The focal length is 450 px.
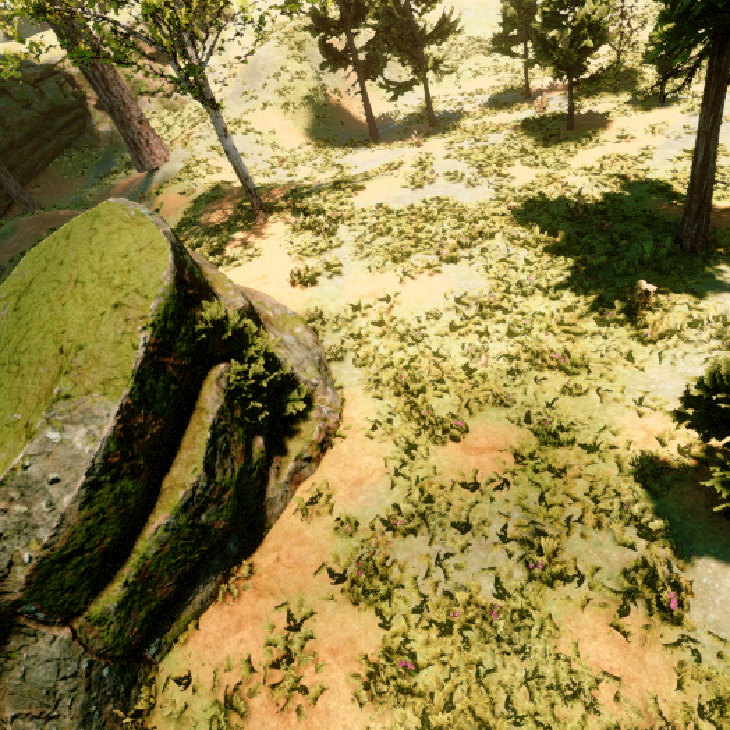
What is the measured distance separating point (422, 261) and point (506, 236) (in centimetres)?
281

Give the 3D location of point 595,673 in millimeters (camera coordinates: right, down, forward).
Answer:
(2866, 3797, 5539)

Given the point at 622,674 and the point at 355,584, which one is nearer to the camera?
the point at 622,674

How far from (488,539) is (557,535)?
105 centimetres

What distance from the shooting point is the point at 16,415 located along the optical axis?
555 centimetres

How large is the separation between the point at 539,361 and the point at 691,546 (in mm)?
4222

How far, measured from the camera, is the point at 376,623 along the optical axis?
6658 mm

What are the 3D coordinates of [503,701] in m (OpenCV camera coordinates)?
(1.74, 4.15, 5.64)

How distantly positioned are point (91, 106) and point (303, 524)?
3575 centimetres

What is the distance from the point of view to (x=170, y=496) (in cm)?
629

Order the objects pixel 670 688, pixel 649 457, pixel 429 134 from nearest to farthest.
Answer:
pixel 670 688 < pixel 649 457 < pixel 429 134

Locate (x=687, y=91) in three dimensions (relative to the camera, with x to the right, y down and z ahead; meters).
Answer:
(14.17, -12.02, 18.29)

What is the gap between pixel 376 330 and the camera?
11.0 meters

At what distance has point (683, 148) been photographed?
15.6m

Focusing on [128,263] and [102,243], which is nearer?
[128,263]

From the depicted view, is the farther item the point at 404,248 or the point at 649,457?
the point at 404,248

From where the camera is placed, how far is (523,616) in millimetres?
6201

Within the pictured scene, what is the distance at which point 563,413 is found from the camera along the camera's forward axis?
329 inches

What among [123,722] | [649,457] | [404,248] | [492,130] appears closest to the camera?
[123,722]

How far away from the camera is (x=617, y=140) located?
16.4 meters

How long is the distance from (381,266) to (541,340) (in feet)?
15.2

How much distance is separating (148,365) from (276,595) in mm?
4095

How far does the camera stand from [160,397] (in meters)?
6.22
